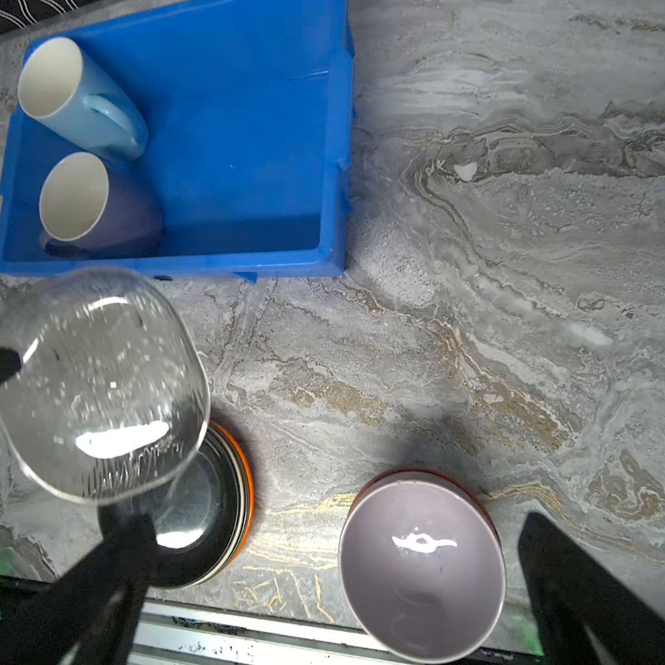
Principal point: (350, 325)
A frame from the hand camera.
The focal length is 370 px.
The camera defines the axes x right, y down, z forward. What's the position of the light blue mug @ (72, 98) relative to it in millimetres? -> (-255, -204, 361)
